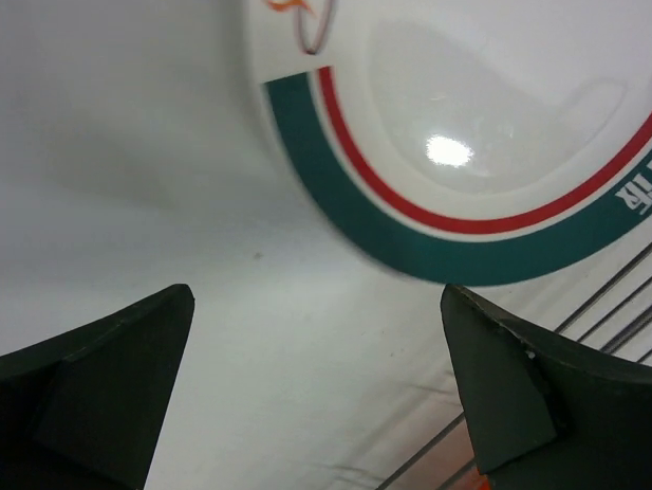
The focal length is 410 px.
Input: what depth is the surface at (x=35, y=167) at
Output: 154 mm
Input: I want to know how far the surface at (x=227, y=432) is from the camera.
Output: 236 mm
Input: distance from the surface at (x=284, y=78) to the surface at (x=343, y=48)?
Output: 26 mm
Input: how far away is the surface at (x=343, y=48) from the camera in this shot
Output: 137 mm
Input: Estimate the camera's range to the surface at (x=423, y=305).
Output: 220 mm
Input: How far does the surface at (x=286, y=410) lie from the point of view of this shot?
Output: 236 mm
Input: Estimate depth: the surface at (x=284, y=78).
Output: 127 mm
